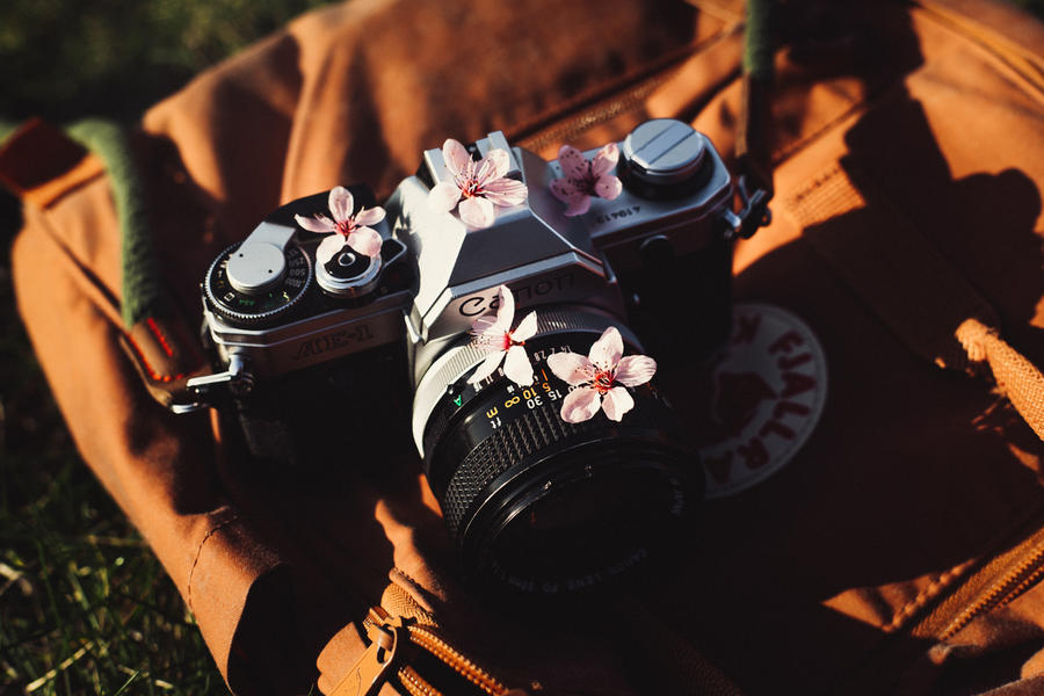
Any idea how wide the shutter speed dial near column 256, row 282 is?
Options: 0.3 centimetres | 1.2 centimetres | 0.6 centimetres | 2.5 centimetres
2.5 centimetres
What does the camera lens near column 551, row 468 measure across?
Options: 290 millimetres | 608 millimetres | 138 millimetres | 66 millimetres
66 millimetres
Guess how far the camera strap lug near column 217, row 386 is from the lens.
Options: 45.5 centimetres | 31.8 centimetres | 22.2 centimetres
31.8 centimetres
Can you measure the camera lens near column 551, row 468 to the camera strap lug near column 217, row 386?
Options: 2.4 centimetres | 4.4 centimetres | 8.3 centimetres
8.3 centimetres
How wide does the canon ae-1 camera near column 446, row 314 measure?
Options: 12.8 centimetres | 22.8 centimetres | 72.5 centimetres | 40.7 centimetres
12.8 centimetres
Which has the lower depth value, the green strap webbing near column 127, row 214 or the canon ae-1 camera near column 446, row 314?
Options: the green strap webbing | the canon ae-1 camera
the canon ae-1 camera
